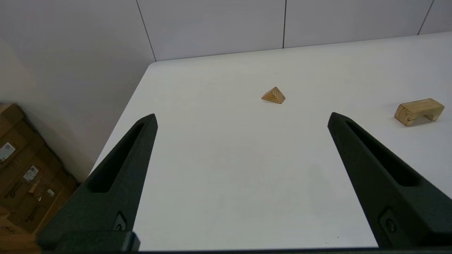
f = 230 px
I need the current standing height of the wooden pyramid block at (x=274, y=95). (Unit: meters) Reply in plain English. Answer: Its top is 0.018 meters up.
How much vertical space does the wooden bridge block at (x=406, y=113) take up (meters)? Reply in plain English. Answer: Its top is 0.035 meters up.
